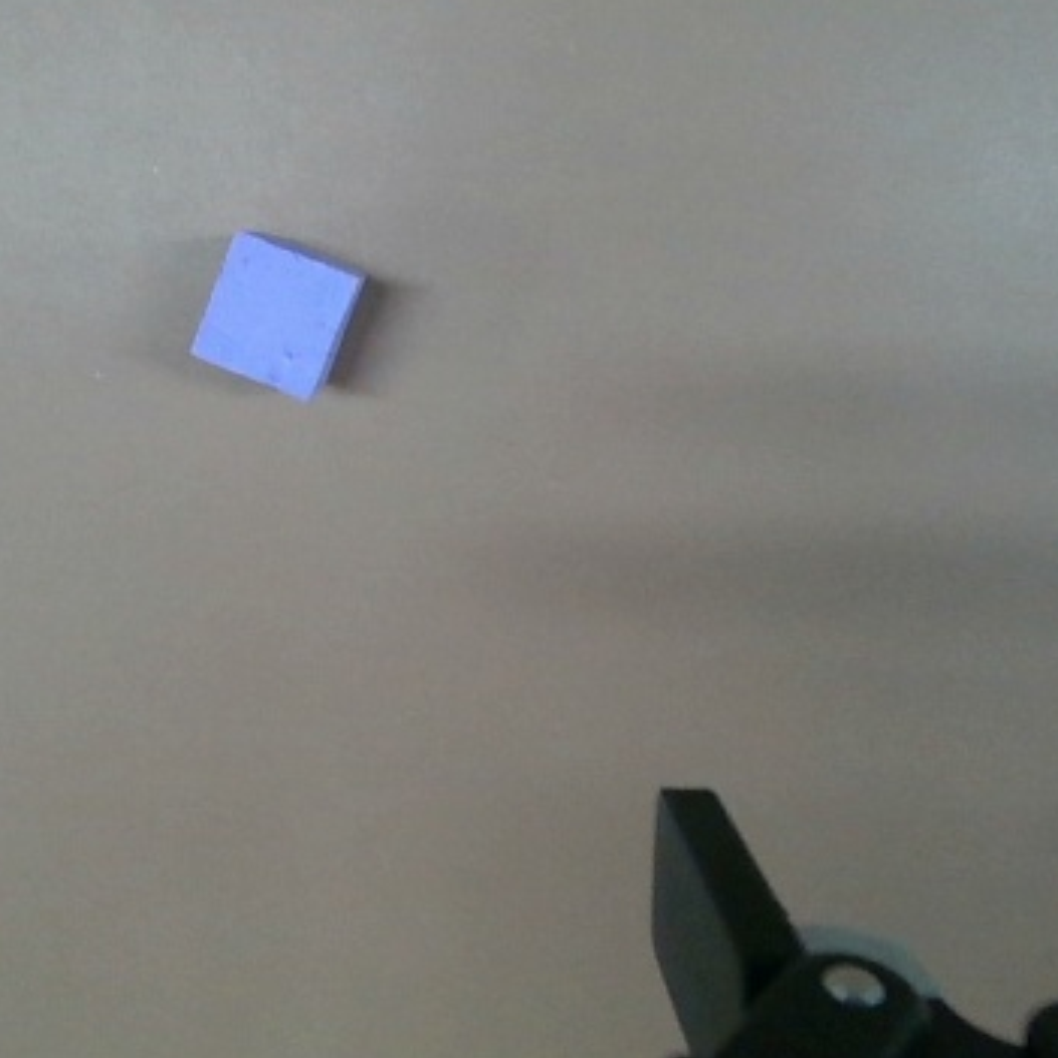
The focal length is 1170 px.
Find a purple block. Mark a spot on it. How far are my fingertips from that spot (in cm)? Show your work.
Where the fingertips would meet: at (313, 849), depth ≈ 16.4 cm
Purple block: at (278, 302), depth ≈ 52.1 cm
Forward = object depth - fingertip depth = 52.1 - 16.4 = 35.7 cm
Right of the fingertips ≈ -3.8 cm
Down from the fingertips ≈ -10.9 cm
Distance = sqrt(forward^2 + right^2 + down^2) = sqrt(35.7^2 + (-3.8)^2 + (-10.9)^2) = 37.5 cm
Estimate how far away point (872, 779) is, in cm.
59.5
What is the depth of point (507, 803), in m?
0.611
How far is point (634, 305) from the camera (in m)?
0.571
